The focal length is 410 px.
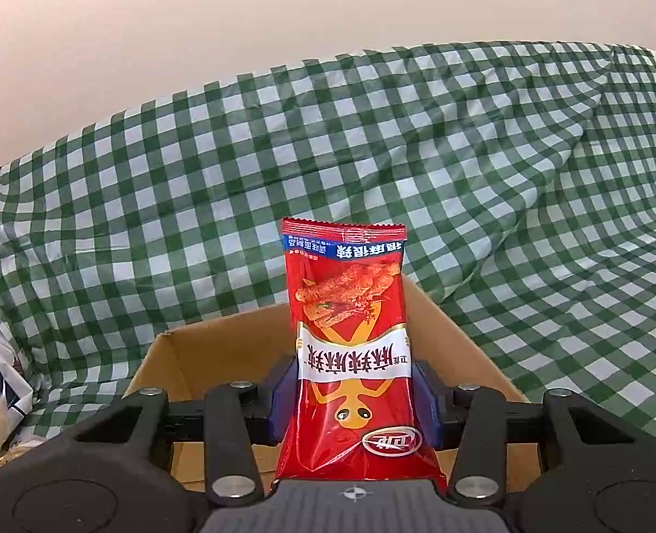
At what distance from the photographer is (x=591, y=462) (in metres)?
0.05

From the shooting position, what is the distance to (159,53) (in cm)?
70.1

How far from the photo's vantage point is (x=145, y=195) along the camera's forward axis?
0.64 meters

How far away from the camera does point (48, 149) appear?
0.62 metres

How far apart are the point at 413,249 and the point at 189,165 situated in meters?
0.39

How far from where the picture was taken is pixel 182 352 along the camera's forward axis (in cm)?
43.6

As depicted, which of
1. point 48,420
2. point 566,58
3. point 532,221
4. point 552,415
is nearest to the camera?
point 552,415

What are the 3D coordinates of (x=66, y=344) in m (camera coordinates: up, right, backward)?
(-0.136, -0.467, -0.614)

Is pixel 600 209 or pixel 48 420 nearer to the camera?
pixel 48 420

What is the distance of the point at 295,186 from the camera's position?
2.168 feet

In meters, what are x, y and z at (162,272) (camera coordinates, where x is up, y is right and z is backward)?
(-0.009, -0.265, -0.622)

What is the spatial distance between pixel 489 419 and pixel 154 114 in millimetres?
725

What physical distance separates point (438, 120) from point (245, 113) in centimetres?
33.6

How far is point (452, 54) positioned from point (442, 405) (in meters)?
0.78

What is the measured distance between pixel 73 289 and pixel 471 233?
0.65 metres

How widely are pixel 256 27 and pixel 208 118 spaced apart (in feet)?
0.80

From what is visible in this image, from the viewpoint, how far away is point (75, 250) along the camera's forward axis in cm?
58.3

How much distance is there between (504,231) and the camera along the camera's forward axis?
1.865 ft

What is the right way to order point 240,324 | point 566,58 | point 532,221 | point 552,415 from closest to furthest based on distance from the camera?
point 552,415, point 240,324, point 532,221, point 566,58

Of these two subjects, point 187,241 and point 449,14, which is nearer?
point 187,241

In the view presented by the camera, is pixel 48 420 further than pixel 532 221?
No

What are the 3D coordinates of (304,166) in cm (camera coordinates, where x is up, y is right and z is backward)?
(16.3, -3.9, -66.0)

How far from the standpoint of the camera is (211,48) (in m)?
0.71
